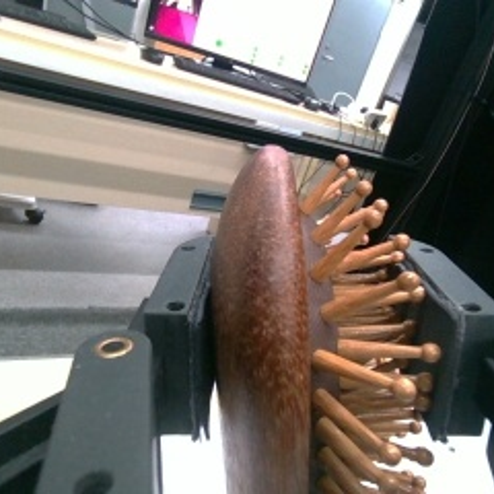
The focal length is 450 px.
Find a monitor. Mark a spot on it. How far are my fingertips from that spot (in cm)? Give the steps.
Where the fingertips would meet: at (296, 276), depth ≈ 11.4 cm
Monitor: at (262, 36), depth ≈ 158.4 cm
Forward = object depth − fingertip depth = 158.4 − 11.4 = 147.0 cm
Right of the fingertips ≈ 0.4 cm
Down from the fingertips ≈ -75.9 cm
Distance = √(forward² + right² + down²) = √(147.0² + 0.4² + (-75.9)²) = 165.4 cm
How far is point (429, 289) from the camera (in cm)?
9.3
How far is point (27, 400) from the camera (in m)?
0.34
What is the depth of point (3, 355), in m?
1.14
